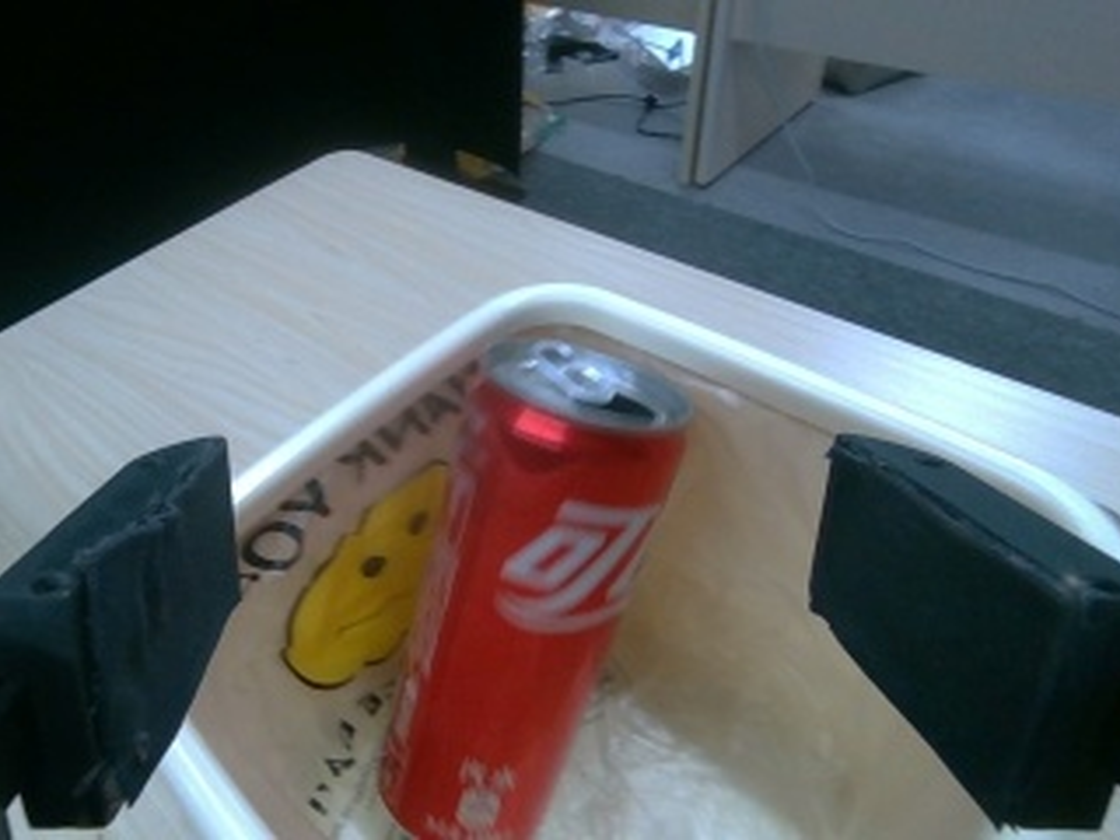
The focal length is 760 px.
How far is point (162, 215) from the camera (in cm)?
118.1
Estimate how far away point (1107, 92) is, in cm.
116.9
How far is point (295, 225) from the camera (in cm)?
54.2
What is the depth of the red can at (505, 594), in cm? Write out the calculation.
True size ~ 4.9 cm
Edges: (429, 575), (616, 622)
Size in pixels = sqrt((616 - 429)**2 + (622 - 575)**2) = 193 px
Distance from the camera = focal length * true size / size in pixels = 760 * 4.9 / 193 = 19.3 cm
